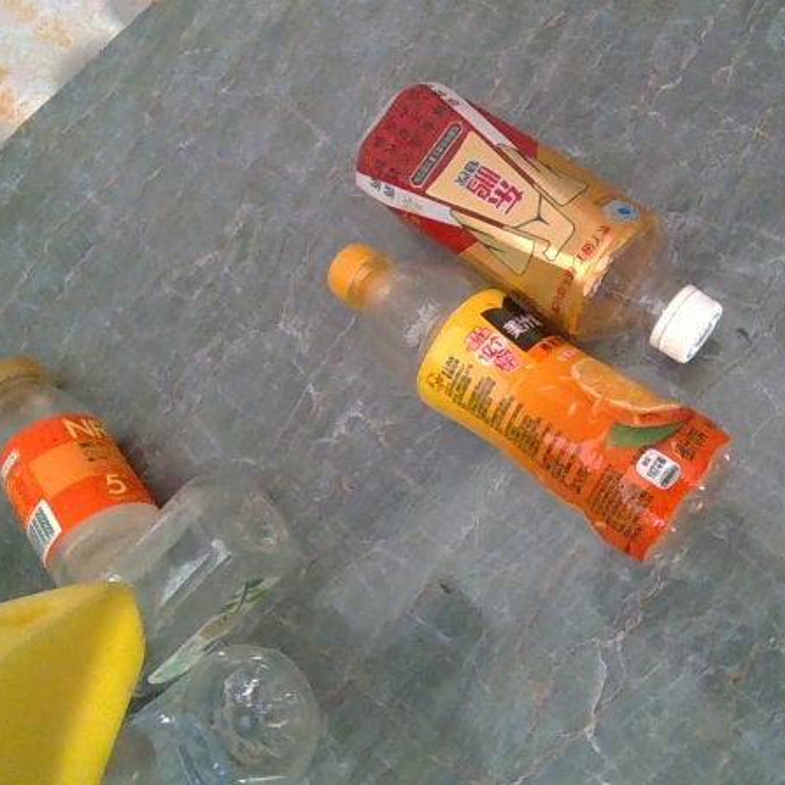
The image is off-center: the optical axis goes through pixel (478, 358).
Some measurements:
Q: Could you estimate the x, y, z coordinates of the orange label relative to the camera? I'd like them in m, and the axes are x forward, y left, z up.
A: (0.346, 0.209, -0.066)
